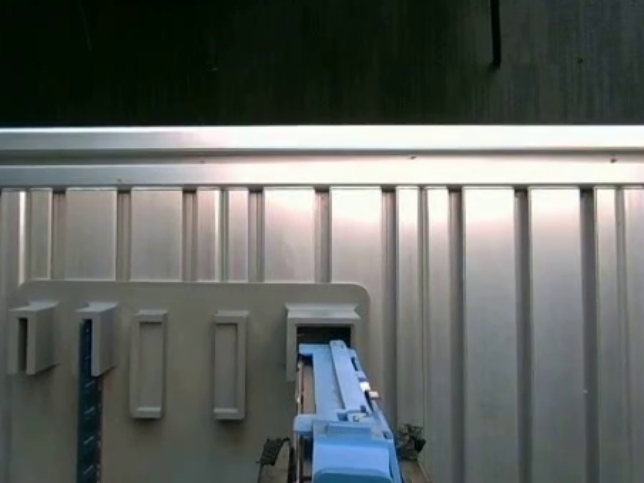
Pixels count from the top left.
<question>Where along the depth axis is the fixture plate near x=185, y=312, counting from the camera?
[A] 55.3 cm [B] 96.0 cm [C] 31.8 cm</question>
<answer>C</answer>
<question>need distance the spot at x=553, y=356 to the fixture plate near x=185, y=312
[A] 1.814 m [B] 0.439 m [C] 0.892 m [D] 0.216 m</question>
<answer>D</answer>
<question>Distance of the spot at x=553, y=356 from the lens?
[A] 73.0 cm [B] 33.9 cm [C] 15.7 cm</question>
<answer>B</answer>
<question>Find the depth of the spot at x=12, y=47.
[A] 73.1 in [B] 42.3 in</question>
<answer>B</answer>
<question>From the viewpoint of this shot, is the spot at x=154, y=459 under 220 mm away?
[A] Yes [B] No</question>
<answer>B</answer>
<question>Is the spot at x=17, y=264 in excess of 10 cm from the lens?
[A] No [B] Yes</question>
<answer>B</answer>
